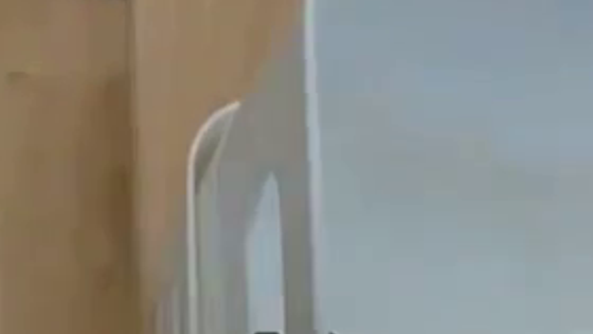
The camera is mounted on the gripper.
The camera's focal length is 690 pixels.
Q: What's the z-distance of the spot at 494,170 from the camera (centimetres)?
A: approx. 20.2 cm
Q: What's the camera depth reading for the spot at 568,254 (centimetres)?
A: approx. 20.9 cm
Q: What depth would a depth sensor at the camera report for the spot at 47,68 (centimetres)?
A: approx. 42.6 cm
Q: Quick check: how far is the spot at 494,170 from the spot at 515,117 (centimetres)?
A: approx. 1.6 cm
Q: Ranking the spot at 176,15 and the spot at 538,102 by distance from the camera, which comes out farther?
A: the spot at 176,15
Q: Estimate, in the real 3D scene, the distance from the spot at 47,68 to the spot at 538,102. In centimetres, please.
A: approx. 32.3 cm
Q: Find out if the spot at 414,123 is farther than 30 cm from the camera
A: no
